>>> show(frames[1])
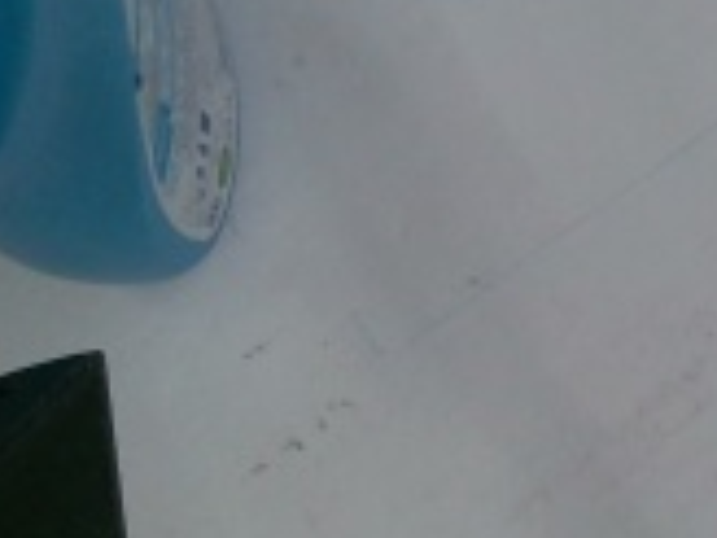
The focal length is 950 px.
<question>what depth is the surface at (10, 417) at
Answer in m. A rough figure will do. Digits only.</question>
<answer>0.08</answer>
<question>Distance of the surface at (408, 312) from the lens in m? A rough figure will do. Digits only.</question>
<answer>0.26</answer>
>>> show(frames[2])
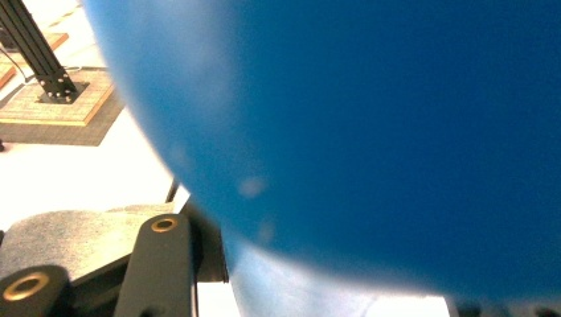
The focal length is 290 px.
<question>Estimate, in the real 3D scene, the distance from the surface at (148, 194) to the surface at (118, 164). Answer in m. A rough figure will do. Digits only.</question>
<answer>0.22</answer>
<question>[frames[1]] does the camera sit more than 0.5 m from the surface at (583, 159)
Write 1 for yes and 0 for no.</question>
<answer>0</answer>
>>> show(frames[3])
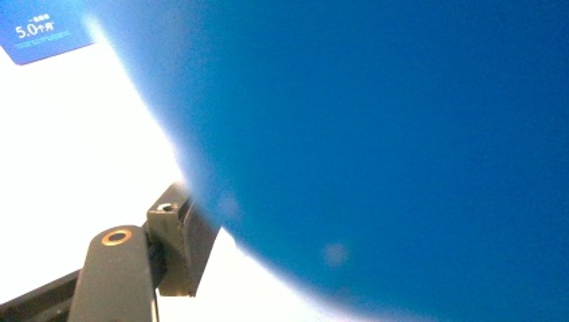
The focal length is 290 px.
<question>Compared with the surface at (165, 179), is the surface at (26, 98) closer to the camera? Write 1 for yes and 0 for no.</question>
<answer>0</answer>
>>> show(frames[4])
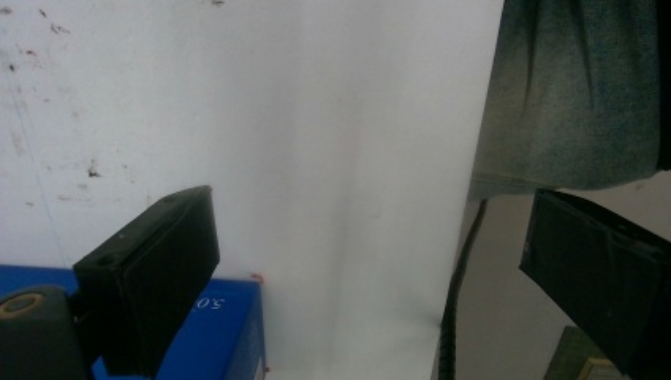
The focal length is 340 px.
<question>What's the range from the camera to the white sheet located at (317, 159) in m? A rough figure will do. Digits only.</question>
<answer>0.23</answer>
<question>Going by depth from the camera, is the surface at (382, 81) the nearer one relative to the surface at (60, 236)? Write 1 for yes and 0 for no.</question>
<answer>1</answer>
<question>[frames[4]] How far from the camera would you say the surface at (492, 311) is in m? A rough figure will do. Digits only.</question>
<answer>1.08</answer>
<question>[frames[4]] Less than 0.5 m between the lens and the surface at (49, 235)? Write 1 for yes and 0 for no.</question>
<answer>1</answer>
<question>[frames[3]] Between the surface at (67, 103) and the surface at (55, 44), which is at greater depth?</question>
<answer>surface at (55, 44)</answer>
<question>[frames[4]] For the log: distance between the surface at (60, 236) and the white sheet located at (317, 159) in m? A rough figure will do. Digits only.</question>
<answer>0.20</answer>
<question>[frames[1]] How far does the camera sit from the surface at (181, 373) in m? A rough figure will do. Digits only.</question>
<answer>0.26</answer>
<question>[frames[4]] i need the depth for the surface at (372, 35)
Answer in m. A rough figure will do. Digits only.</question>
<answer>0.20</answer>
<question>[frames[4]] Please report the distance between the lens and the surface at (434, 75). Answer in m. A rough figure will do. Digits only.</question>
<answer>0.21</answer>
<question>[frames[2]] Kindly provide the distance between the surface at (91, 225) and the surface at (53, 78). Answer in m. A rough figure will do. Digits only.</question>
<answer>1.37</answer>
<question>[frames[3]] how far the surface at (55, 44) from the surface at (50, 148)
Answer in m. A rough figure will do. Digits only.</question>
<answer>0.17</answer>
